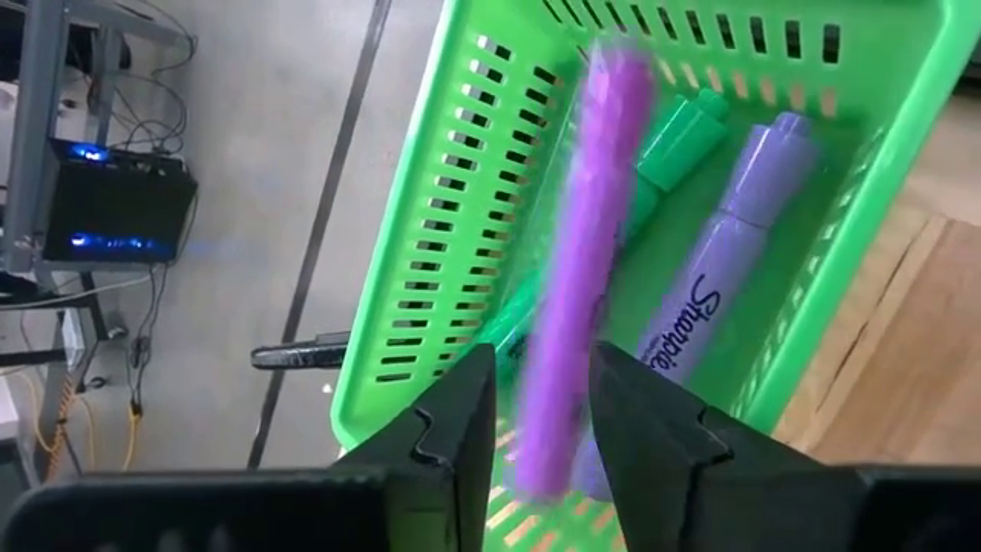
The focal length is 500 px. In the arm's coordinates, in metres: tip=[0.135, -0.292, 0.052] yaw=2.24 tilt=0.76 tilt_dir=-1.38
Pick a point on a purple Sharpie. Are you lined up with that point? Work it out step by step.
Purple Sharpie: at (710, 273)
Where the gripper would land if it went straight down: (640, 334)
Offset right in the picture ≈ 0.019 m
Offset up in the picture ≈ 0.018 m
Picture right, in the arm's axes = (cos(yaw), sin(yaw)) = (cos(2.24), sin(2.24)) = (-0.620, 0.784)
Picture up, in the arm's axes = (-sin(yaw), cos(yaw)) = (-0.784, -0.620)
Move = offset right × picture right + offset up × picture up = 0.019 × (-0.620, 0.784) + 0.018 × (-0.784, -0.620) = (-0.026, 0.004) m
Target = tip + move = (0.135, -0.292) + (-0.026, 0.004) = (0.109, -0.288) m
Distance to move = √((-0.026)² + 0.004²) = 0.026 m
Lined up (within 0.02 m)? 0.026 ≥ 0.02, so no
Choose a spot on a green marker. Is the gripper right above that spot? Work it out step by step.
Green marker: at (673, 146)
Where the gripper would land if it went straight down: (640, 334)
Offset right in the picture ≈ 0.007 m
Offset up in the picture ≈ 0.054 m
Picture right, in the arm's axes = (cos(yaw), sin(yaw)) = (cos(2.24), sin(2.24)) = (-0.620, 0.784)
Picture up, in the arm's axes = (-sin(yaw), cos(yaw)) = (-0.784, -0.620)
Move = offset right × picture right + offset up × picture up = 0.007 × (-0.620, 0.784) + 0.054 × (-0.784, -0.620) = (-0.047, -0.028) m
Target = tip + move = (0.135, -0.292) + (-0.047, -0.028) = (0.088, -0.320) m
Distance to move = √((-0.047)² + (-0.028)²) = 0.055 m
Lined up (within 0.02 m)? 0.055 ≥ 0.02, so no
